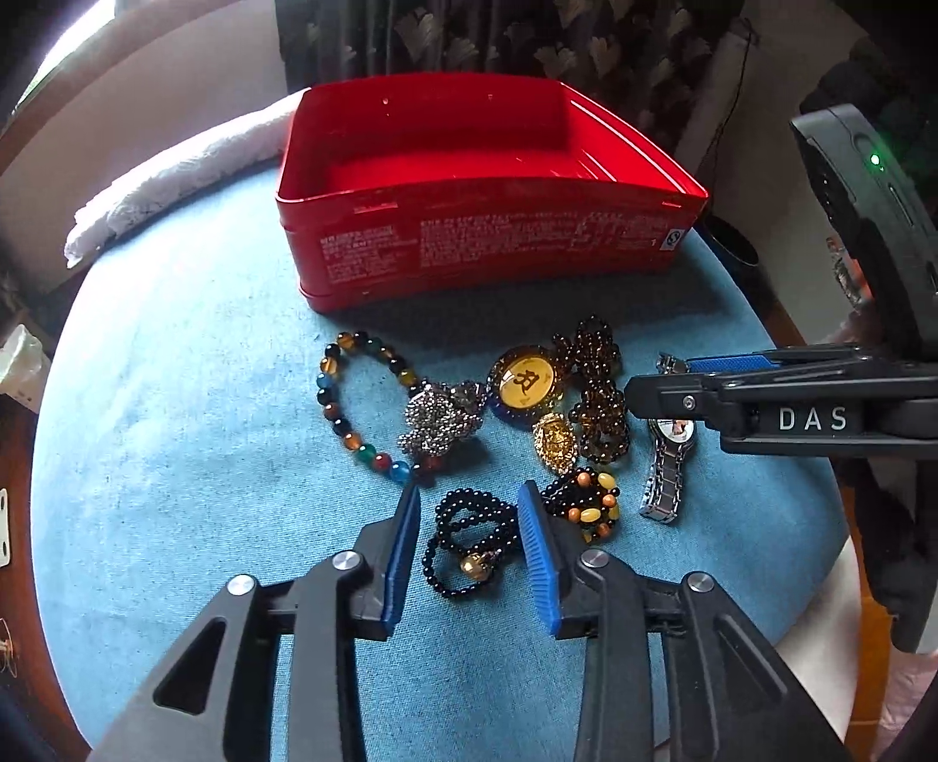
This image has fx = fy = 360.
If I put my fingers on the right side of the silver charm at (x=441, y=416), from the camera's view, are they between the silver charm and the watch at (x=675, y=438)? Yes.
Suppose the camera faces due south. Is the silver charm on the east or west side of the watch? East.
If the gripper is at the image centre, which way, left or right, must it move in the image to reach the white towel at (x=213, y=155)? Left.
